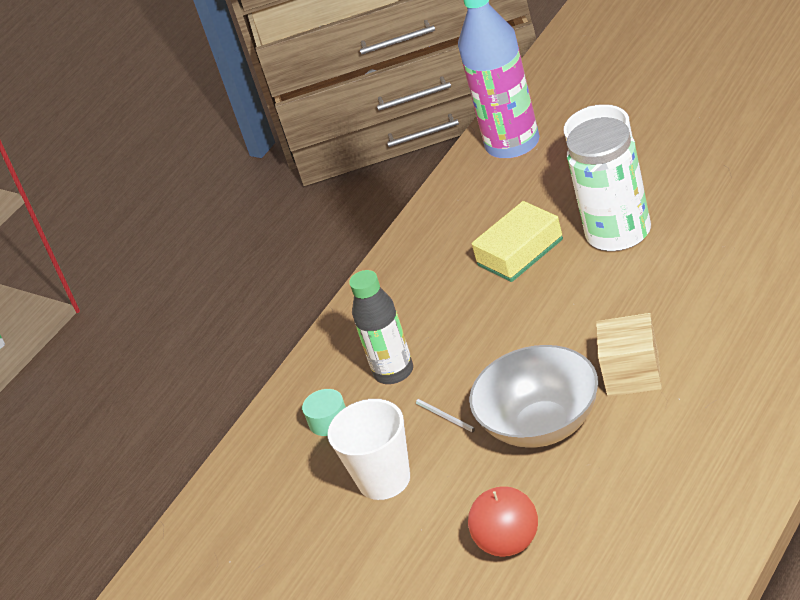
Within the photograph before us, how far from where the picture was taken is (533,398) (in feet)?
6.566

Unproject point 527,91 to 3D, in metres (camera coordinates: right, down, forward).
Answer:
(0.153, -0.251, 2.300)

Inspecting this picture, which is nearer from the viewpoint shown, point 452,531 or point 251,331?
point 452,531

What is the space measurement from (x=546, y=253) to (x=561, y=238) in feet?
0.085

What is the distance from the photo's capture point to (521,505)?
182.3 centimetres

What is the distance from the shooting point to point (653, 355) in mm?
1943

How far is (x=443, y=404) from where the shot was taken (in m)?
2.034

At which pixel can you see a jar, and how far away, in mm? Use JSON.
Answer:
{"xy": [608, 184], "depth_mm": 2085}

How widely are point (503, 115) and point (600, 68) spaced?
0.666 ft

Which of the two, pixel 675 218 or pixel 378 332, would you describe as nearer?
pixel 378 332

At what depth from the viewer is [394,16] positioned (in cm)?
355.1

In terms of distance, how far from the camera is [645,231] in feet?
7.048

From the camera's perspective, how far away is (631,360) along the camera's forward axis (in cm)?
194.8

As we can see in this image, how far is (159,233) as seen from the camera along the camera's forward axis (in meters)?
3.816

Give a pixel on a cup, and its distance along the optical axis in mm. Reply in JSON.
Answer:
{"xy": [372, 447], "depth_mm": 1977}

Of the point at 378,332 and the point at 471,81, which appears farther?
the point at 471,81

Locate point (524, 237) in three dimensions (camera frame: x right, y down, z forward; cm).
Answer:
(14.0, -7.0, 215.4)

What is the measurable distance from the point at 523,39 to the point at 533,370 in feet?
5.648

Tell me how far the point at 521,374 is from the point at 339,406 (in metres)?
0.197
